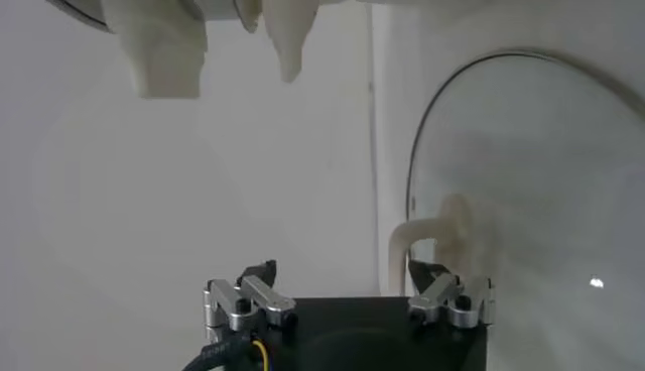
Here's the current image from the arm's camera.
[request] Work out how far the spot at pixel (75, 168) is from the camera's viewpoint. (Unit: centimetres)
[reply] The camera is 45.5 centimetres from the spot at pixel (75, 168).
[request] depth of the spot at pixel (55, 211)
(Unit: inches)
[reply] Roughly 18.3 inches from the viewpoint.
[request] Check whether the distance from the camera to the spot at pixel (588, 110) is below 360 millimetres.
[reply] yep
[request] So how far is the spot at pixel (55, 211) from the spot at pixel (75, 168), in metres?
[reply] Roughly 0.071 metres.
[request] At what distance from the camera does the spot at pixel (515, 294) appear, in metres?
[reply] 0.206 metres from the camera.
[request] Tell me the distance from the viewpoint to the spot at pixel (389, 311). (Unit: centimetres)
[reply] Maybe 16.1 centimetres.
